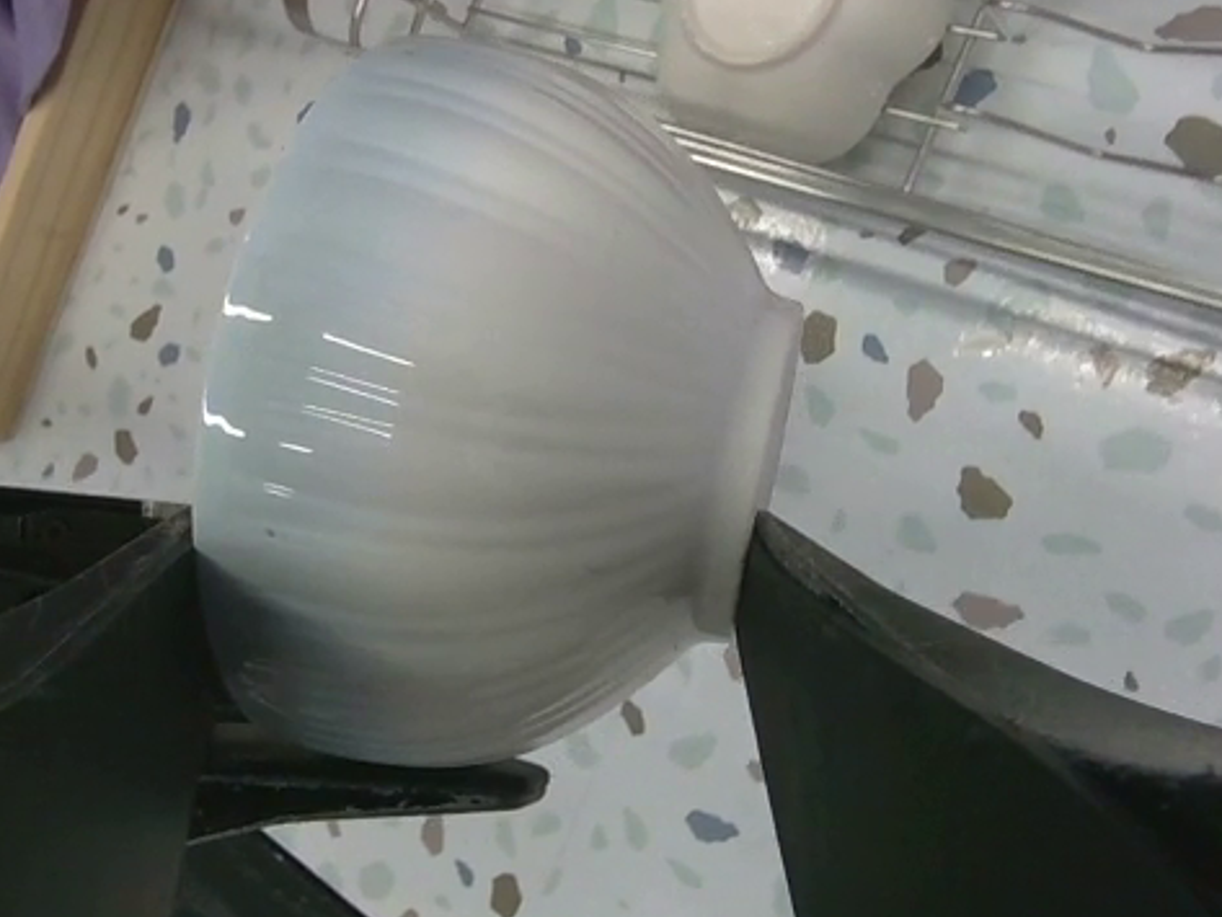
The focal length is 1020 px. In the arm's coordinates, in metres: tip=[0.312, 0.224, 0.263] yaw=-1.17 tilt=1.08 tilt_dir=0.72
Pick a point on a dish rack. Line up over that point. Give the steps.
Dish rack: pixel (1094, 133)
Where the gripper would land: (481, 530)
Error right in the picture ≈ 0.086 m
Error up in the picture ≈ 0.128 m
Picture right, in the arm's axes = (cos(yaw), sin(yaw)) = (cos(-1.17), sin(-1.17)) = (0.390, -0.921)
Picture up, in the arm's axes = (-sin(yaw), cos(yaw)) = (0.921, 0.390)
Move = error right * picture right + error up * picture up = 0.086 * (0.390, -0.921) + 0.128 * (0.921, 0.390) = (0.151, -0.029) m
New position = tip + move = (0.312, 0.224) + (0.151, -0.029) = (0.463, 0.195) m
Length of the move = sqrt(0.151^2 + (-0.029)^2) = 0.154 m
Lined up before moving (within 0.02 m)? 0.154 >= 0.02, so no
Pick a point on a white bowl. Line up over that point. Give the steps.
White bowl: pixel (502, 355)
Where the gripper would land: (481, 530)
Error right in the picture ≈ 0.018 m
Error up in the picture ≈ 0.020 m
Picture right, in the arm's axes = (cos(yaw), sin(yaw)) = (cos(-1.17), sin(-1.17)) = (0.390, -0.921)
Picture up, in the arm's axes = (-sin(yaw), cos(yaw)) = (0.921, 0.390)
Move = error right * picture right + error up * picture up = 0.018 * (0.390, -0.921) + 0.020 * (0.921, 0.390) = (0.025, -0.009) m
New position = tip + move = (0.312, 0.224) + (0.025, -0.009) = (0.337, 0.215) m
Length of the move = sqrt(0.025^2 + (-0.009)^2) = 0.027 m
Lined up before moving (within 0.02 m)? 0.027 >= 0.02, so no
